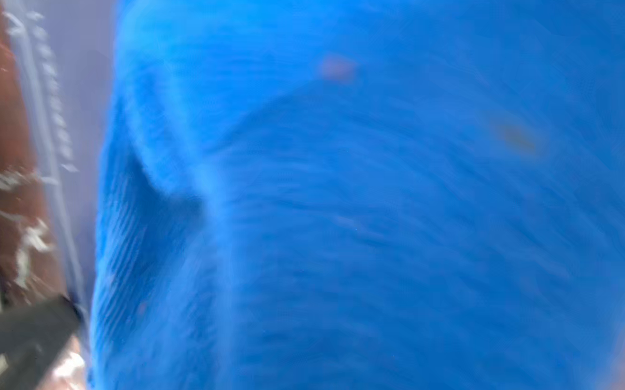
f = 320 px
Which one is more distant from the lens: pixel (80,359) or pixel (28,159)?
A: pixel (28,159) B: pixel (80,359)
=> B
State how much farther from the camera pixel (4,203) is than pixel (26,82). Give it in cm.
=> 2.1 cm
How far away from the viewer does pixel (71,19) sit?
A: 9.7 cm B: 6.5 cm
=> A
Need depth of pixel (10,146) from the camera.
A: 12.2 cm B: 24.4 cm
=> A
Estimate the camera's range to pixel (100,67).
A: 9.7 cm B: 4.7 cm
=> A
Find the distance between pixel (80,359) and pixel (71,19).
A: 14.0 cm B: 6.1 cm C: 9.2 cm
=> A
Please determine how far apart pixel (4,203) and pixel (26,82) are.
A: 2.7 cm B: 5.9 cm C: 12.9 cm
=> B
